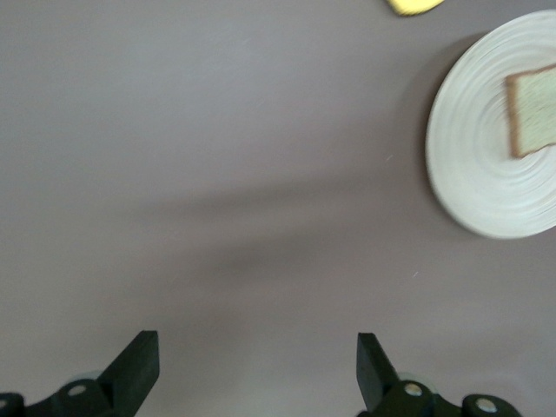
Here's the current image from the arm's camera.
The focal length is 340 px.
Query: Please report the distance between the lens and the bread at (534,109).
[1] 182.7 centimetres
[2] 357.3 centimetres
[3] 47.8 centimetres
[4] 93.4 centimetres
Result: 3
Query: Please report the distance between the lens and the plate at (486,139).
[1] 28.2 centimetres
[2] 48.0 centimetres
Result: 2
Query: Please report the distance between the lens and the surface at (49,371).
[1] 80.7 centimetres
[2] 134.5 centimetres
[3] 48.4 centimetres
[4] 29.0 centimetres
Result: 3
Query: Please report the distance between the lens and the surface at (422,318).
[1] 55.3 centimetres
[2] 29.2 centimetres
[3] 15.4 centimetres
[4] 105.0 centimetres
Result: 1
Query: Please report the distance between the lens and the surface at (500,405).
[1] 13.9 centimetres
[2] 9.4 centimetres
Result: 2
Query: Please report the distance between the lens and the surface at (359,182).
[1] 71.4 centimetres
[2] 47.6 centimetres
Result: 2
